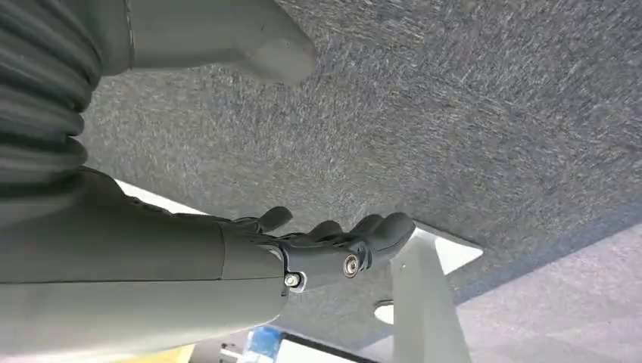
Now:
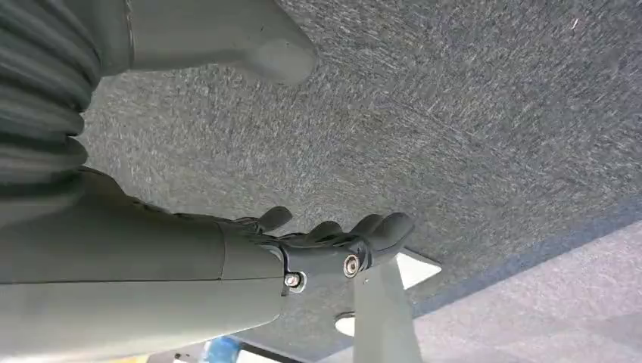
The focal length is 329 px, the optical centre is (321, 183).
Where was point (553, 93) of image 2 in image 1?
[606, 48]
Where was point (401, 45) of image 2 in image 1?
[428, 12]
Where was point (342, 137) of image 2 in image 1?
[370, 117]
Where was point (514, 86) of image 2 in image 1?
[558, 44]
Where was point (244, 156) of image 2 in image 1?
[273, 144]
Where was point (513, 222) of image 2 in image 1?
[563, 198]
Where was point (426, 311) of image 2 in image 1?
[469, 297]
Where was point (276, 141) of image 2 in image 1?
[303, 126]
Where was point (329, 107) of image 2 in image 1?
[355, 87]
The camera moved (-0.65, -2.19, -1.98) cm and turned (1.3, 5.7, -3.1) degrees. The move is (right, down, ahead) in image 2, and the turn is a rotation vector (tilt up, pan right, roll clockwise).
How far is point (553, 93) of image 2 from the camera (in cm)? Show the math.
Match in image 1: (606, 48)
Lens distortion: small
Without the rotation = (606, 48) rotated by (-1.3, -5.7, 3.1) degrees = (557, 80)
Parallax in y = 80 - 93 = -13 px
Pixels from centre = 80 - 183 = -103 px
Depth = (focal length * move down - pixels from centre * move ahead) / parallax = (329 * (-2.19) - (-103) * (-1.98)) / (-13) = (-720.51 - 203.94) / (-13) = -924.45 / (-13) = 71.1 cm
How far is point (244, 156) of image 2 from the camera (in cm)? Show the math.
Match in image 1: (273, 144)
Lens distortion: small
Without the rotation = (273, 144) rotated by (-1.3, -5.7, 3.1) degrees = (241, 147)
Parallax in y = 147 - 156 = -9 px, too small to triangulate
Estimated depth: about 100.8 cm
